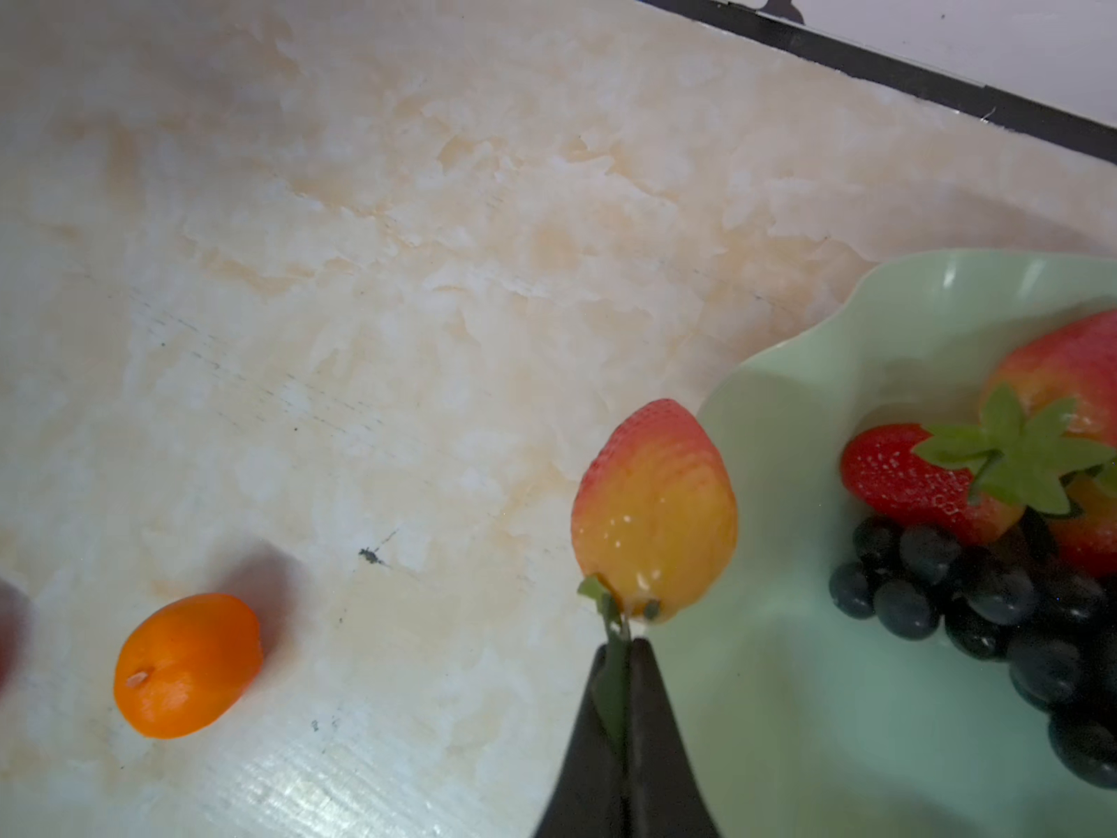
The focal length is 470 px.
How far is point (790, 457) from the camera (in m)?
0.164
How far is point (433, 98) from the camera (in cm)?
24.6
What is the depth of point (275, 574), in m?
0.193
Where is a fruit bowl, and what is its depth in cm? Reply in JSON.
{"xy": [849, 731], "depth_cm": 16.7}
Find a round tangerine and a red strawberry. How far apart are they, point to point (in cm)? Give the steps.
Round tangerine: at (189, 661), depth ≈ 15.9 cm
Red strawberry: at (910, 490), depth ≈ 15.9 cm
Gap across the image ≈ 25.0 cm
Depth gap = 15.9 - 15.9 = 0.0 cm
Total distance = sqrt(gap across the image^2 + depth gap^2) = sqrt(25.0^2 + 0.0^2) = 25.0 cm
